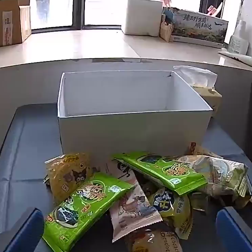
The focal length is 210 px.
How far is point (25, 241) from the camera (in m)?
0.085
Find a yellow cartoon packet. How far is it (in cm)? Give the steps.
Position in the image: (67, 175)
Edges: (61, 155), (75, 189)
Span in the image = sqrt((75 - 61)^2 + (189 - 155)^2) = 37 px
True span: about 5.9 cm
Depth = focal length * true span / span in the image = 210 * 5.9 / 37 = 33.5 cm
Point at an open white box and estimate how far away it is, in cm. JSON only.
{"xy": [132, 130], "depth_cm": 36.8}
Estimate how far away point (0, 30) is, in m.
0.635
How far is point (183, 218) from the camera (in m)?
0.295
